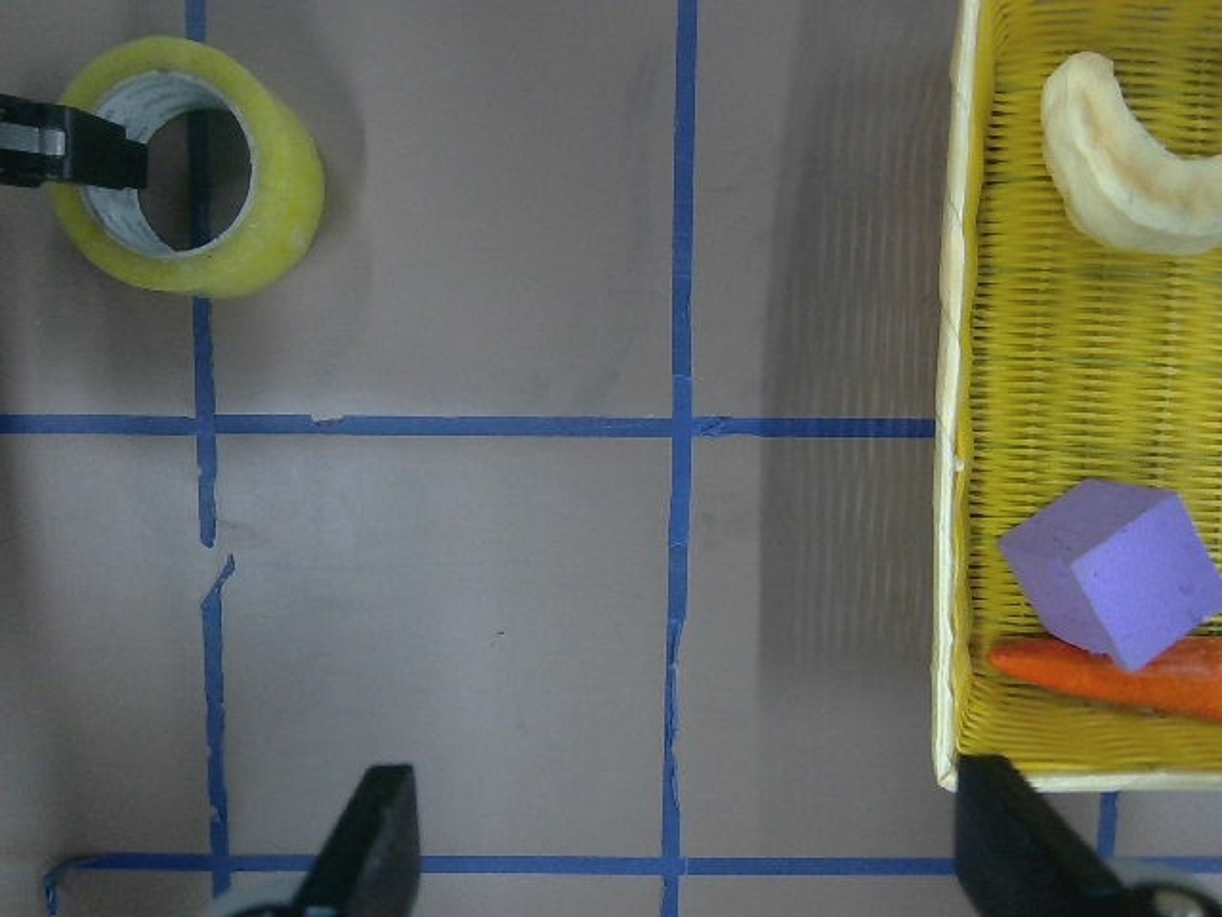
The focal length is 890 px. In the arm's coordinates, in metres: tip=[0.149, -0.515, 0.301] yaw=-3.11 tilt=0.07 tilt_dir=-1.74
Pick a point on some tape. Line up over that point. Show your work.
Tape: pixel (149, 81)
Going straight down, the gripper lands at: (635, 551)
Offset right in the image ~ -0.215 m
Offset up in the image ~ 0.225 m
Image right, in the arm's axes = (cos(yaw), sin(yaw)) = (cos(-3.11), sin(-3.11)) = (-1.000, -0.032)
Image up, in the arm's axes = (-sin(yaw), cos(yaw)) = (0.032, -1.000)
Move = offset right * image right + offset up * image up = -0.215 * (-1.000, -0.032) + 0.225 * (0.032, -1.000) = (0.222, -0.218) m
Target = tip + move = (0.149, -0.515) + (0.222, -0.218) = (0.371, -0.733) m
Distance to move = sqrt(0.222**2 + (-0.218)**2) = 0.311 m
Lined up before the move (within 0.02 m)? 0.311 >= 0.02, so no
